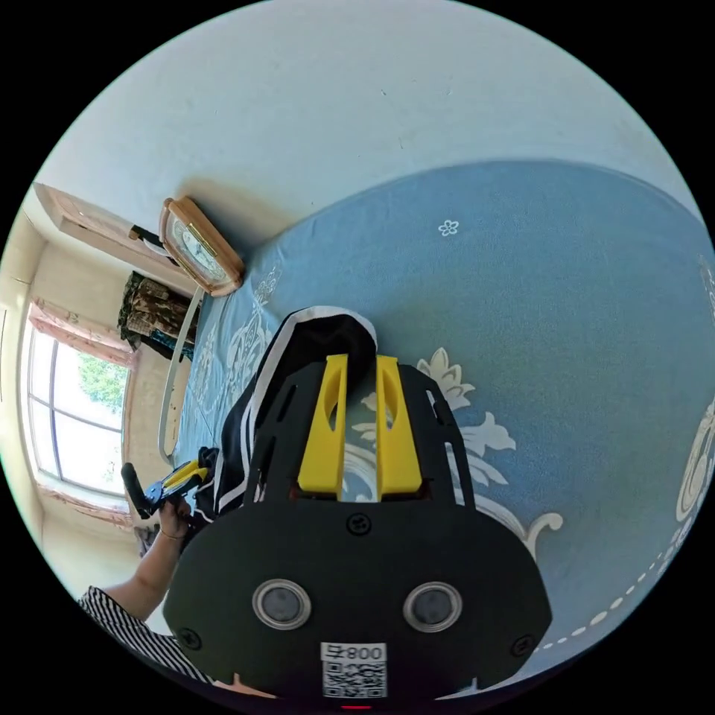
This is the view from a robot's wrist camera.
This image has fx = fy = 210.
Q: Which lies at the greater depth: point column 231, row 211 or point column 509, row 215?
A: point column 231, row 211
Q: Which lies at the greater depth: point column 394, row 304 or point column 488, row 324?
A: point column 394, row 304
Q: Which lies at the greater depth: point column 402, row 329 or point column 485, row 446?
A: point column 402, row 329
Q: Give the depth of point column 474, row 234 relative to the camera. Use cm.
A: 19.1
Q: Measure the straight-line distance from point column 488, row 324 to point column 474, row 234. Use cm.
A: 11.5
